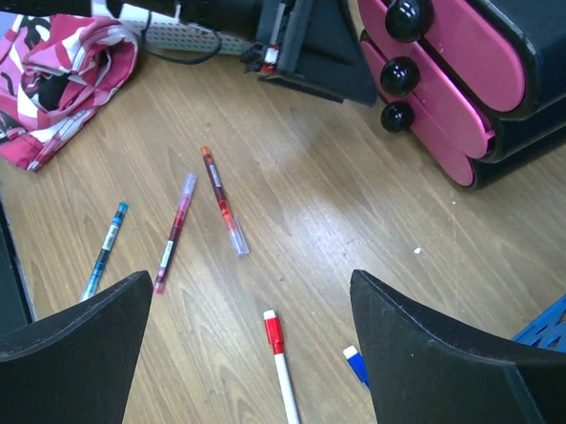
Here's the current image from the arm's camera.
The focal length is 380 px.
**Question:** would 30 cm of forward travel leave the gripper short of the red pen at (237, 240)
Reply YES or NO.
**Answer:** NO

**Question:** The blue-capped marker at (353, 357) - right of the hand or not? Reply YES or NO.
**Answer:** YES

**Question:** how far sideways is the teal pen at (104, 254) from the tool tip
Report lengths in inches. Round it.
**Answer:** left by 7 in

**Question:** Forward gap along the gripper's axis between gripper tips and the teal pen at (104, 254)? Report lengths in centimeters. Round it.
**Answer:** 18 cm

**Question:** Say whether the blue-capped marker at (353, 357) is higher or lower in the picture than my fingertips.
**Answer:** lower

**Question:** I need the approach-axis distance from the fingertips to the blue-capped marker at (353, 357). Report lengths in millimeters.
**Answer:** 45 mm

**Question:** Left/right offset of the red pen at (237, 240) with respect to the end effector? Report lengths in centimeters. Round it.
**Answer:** left by 2 cm

